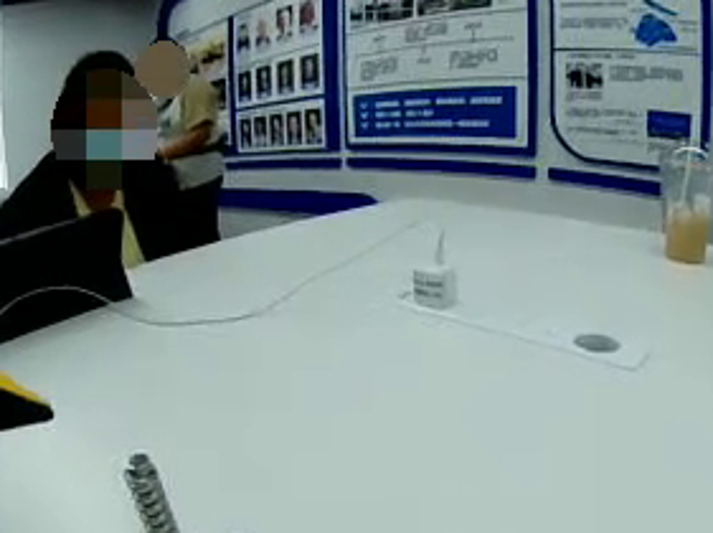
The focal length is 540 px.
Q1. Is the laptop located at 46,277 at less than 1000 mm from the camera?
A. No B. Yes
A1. B

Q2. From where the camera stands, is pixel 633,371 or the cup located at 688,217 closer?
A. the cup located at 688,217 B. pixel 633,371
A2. B

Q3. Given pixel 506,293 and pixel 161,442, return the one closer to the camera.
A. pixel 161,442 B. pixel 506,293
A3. A

